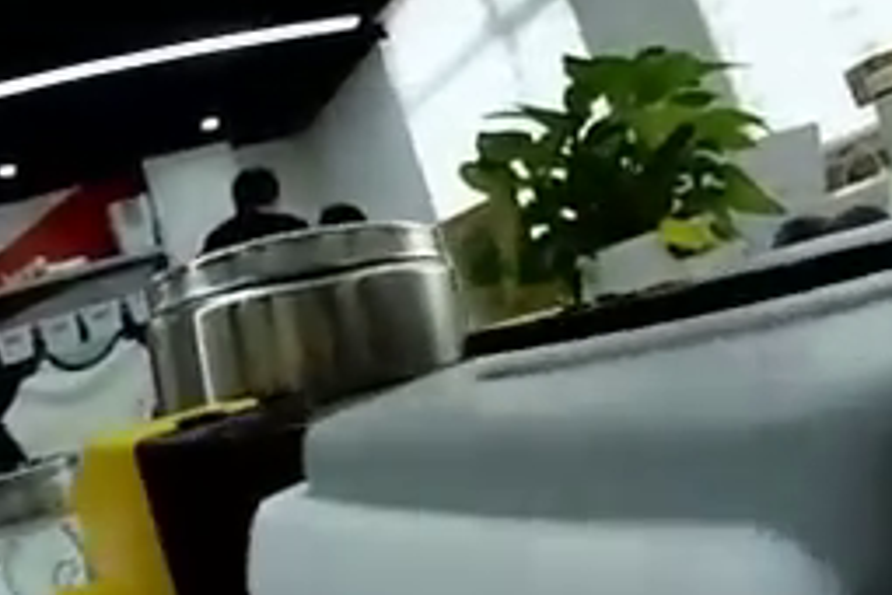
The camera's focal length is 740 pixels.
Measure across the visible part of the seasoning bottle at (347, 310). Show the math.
Physical size ~ 3.9 cm
Opposite edges: (153, 335), (455, 297)
Size in pixels = sqrt((455 - 153)**2 + (335 - 297)**2) = 304 px
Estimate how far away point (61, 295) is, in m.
4.72
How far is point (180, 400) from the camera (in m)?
0.09
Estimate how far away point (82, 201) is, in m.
5.06
